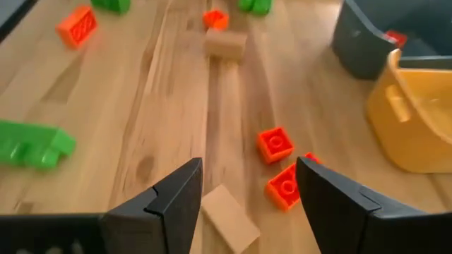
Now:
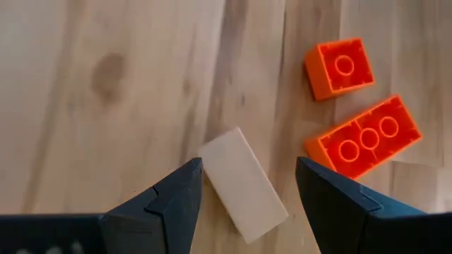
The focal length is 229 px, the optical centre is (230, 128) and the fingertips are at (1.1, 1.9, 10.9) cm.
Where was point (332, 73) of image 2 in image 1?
[269, 147]
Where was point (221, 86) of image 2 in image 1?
[209, 166]
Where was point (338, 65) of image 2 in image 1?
[272, 142]
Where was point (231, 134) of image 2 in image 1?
[218, 188]
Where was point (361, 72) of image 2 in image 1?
[285, 143]
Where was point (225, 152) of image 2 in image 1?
[216, 199]
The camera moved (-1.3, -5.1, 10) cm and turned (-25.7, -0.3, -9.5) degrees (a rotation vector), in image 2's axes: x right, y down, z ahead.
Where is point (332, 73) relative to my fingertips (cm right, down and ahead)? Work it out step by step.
Same point in image 1: (269, 147)
Lens distortion: small
With the camera's turn undone = (269, 147) rotated by (25.7, 0.3, 9.5) degrees = (278, 48)
Shift in x = 278 - 332 = -54 px
Pixels from centre = 278 - 230 = 48 px
Depth = (focal length × move right - pixels from centre × move ahead) / shift = (229 × (-1.3) - 48 × 10) / (-54) = (-297.7 - 480) / (-54) = -777.7 / (-54) = 14.4 cm
Right of the camera = (x - centre x) × depth / focal length = (332 - 230) × 14.4 / 229 = 6.4 cm
Down from the camera = (y - centre y) × depth / focal length = (73 - 128) × 14.4 / 229 = -3.5 cm
From the fingertips = (right, down, depth) - fingertips = (6.4, -3.5, 14.4) - (1.1, 1.9, 10.9) = (5.3, -5.4, 3.5) cm
Between the fingers? no
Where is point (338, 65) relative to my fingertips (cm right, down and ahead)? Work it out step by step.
Same point in image 1: (272, 142)
Lens distortion: small
With the camera's turn undone = (272, 142) rotated by (25.7, 0.3, 9.5) degrees = (282, 43)
Shift in x = 282 - 338 = -56 px
Pixels from centre = 282 - 230 = 52 px
Depth = (focal length × move right - pixels from centre × move ahead) / shift = (229 × (-1.3) - 52 × 10) / (-56) = (-297.7 - 520) / (-56) = -817.7 / (-56) = 14.6 cm
Right of the camera = (x - centre x) × depth / focal length = (338 - 230) × 14.6 / 229 = 6.9 cm
Down from the camera = (y - centre y) × depth / focal length = (65 - 128) × 14.6 / 229 = -4.0 cm
From the fingertips = (right, down, depth) - fingertips = (6.9, -4.0, 14.6) - (1.1, 1.9, 10.9) = (5.8, -5.9, 3.7) cm
Between the fingers? no
